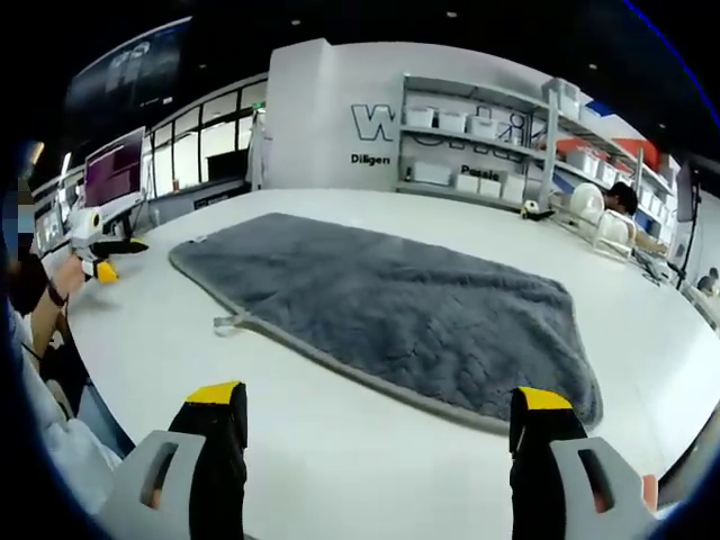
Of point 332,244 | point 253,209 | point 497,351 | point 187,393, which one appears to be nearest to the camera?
point 187,393

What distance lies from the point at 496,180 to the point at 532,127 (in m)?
0.890

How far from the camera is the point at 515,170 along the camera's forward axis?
2.236 meters

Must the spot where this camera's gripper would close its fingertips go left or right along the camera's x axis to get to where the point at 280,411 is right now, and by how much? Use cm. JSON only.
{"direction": "left", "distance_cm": 7.9}

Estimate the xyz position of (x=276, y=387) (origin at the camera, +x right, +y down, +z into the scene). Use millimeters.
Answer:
(-76, 83, 161)

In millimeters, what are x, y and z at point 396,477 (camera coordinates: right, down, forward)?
(13, 119, 107)

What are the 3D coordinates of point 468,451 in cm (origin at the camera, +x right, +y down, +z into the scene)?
(6.3, 11.5, 12.0)

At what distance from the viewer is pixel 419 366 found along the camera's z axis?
18.2 cm

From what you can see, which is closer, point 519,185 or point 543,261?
point 543,261

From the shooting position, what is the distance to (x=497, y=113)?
6.440ft

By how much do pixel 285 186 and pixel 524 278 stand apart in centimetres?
288.7

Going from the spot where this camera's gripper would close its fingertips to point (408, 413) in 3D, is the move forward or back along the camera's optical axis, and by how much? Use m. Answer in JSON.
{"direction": "forward", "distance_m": 0.023}

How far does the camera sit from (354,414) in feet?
0.488

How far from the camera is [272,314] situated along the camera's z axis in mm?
223

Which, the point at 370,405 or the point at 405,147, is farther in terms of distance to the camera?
the point at 405,147

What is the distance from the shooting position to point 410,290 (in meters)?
0.286

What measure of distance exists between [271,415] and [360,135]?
9.416 feet

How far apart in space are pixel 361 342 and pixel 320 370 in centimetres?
4.4

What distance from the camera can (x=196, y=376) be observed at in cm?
15.2

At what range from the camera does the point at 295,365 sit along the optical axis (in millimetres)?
185

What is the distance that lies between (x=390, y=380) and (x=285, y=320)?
0.384 feet

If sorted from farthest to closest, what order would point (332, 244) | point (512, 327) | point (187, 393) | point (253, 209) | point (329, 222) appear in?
point (253, 209)
point (329, 222)
point (332, 244)
point (512, 327)
point (187, 393)

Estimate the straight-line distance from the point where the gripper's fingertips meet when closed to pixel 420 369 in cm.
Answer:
5.9

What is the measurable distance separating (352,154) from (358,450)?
2.877m

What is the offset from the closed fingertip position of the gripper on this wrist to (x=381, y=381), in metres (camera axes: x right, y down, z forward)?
(-0.006, 0.021, 0.041)

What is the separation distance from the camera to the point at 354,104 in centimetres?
219.4

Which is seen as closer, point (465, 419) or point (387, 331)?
point (465, 419)
